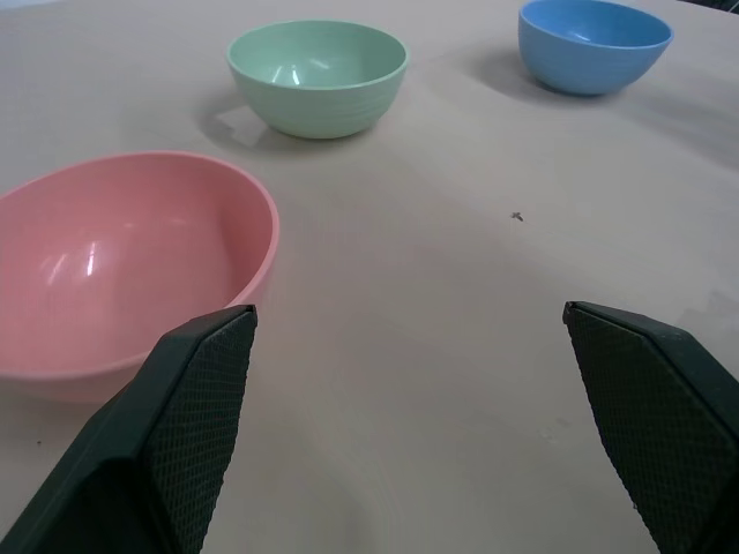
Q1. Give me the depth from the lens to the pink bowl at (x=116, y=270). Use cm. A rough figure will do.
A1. 24 centimetres

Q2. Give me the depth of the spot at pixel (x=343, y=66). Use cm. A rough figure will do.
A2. 39 centimetres

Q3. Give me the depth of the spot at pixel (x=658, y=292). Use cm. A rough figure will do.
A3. 24 centimetres

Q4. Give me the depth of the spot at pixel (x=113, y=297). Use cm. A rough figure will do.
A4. 22 centimetres

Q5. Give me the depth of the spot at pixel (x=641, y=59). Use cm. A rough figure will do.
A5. 37 centimetres

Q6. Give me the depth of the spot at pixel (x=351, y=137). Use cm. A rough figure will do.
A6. 33 centimetres

